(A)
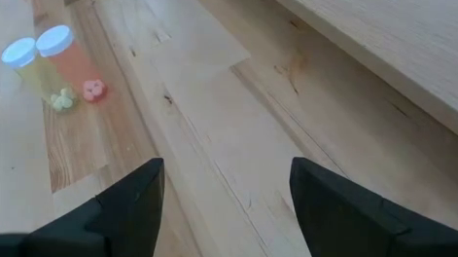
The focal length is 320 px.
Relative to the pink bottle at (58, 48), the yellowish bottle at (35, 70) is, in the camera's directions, 2.5 cm to the left, 1.3 cm down and 1.6 cm forward.
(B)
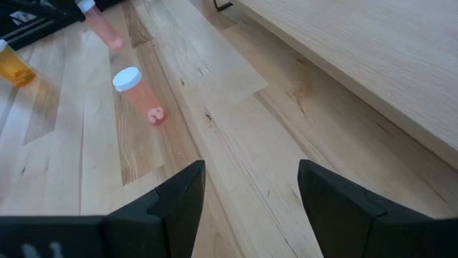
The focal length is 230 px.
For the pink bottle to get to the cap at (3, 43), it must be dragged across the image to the left.
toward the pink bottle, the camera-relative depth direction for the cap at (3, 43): closer
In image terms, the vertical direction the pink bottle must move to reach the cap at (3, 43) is up.
